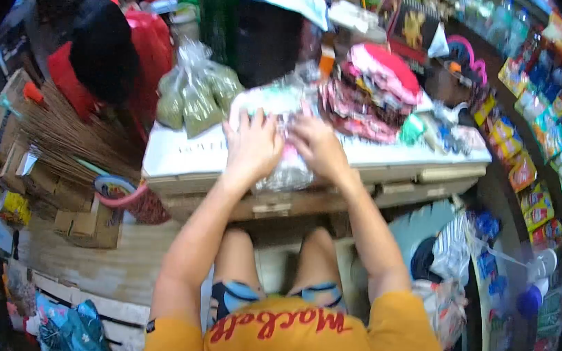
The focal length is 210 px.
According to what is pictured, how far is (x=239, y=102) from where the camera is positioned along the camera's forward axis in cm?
40.2

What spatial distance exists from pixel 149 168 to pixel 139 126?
1.495 ft

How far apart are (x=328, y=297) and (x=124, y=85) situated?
1022mm

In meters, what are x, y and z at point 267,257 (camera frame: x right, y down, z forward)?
(-0.068, 0.399, 0.981)

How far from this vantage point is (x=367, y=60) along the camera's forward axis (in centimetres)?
32.2

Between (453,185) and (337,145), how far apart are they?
51.1cm

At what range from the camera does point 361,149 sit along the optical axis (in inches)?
16.14

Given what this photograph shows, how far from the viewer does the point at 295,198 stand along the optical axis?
0.453 m

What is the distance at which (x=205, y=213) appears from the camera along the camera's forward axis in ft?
0.965

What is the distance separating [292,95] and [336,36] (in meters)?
0.225

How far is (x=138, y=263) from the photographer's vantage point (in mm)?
744

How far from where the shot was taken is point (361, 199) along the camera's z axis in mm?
329

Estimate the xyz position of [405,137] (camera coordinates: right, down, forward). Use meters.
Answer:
(0.290, -0.090, 0.427)

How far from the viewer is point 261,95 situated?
0.425m

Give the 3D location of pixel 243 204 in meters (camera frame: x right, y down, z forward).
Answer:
(-0.082, 0.064, 0.457)

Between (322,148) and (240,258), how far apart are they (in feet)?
1.254

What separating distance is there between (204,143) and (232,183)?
12.1 cm

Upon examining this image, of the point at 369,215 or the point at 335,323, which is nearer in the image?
the point at 335,323

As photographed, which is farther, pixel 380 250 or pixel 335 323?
pixel 380 250

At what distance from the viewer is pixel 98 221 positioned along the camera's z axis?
775 mm
